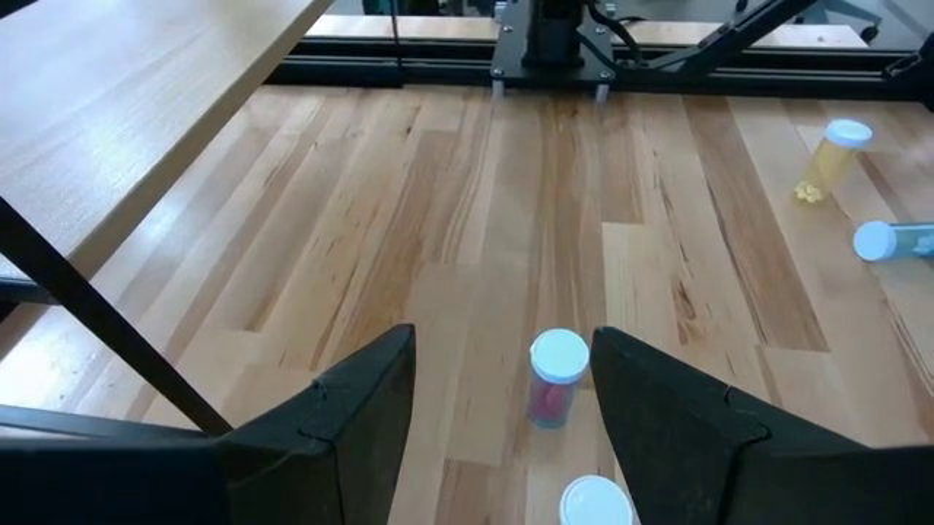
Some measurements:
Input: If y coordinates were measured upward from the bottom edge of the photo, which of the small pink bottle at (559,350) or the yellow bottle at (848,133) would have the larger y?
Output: the yellow bottle
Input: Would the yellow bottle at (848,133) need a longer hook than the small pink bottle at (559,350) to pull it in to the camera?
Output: yes
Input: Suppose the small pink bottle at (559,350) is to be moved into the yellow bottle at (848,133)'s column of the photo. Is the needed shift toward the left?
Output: no
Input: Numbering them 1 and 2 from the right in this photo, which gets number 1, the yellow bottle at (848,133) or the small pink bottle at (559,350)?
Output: the yellow bottle
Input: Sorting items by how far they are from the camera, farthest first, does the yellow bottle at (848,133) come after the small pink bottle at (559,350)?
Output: no
